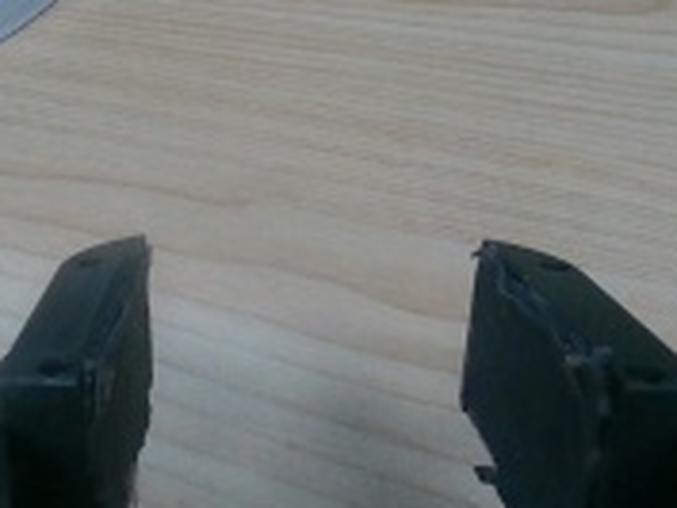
For this photo, is the spot at pixel (288, 471) or the spot at pixel (323, 21) closer to the camera? spot at pixel (288, 471)
The spot at pixel (590, 479): more than 15 centimeters from the lens or not? True or false? false
Based on this photo, what's the distance between the spot at pixel (131, 414) and the spot at pixel (120, 479) (cm)? Digits only. 0.9
Please report the distance between the lens and the spot at pixel (185, 120). (in cm) Digits only. 19.7
Which has the lower depth value, the spot at pixel (120, 479) or the spot at pixel (319, 380)? spot at pixel (120, 479)
How far into the scene is the spot at pixel (131, 414), counting from the camera (cm)? Digits only. 8.8
If you stretched a string from the spot at pixel (288, 471) straight to the spot at pixel (323, 21), how long would it be (cm)? Digits only. 12.6
Estimate the distance that separates the spot at pixel (590, 479) and the spot at pixel (185, 120). (in cm) Digits only. 14.4
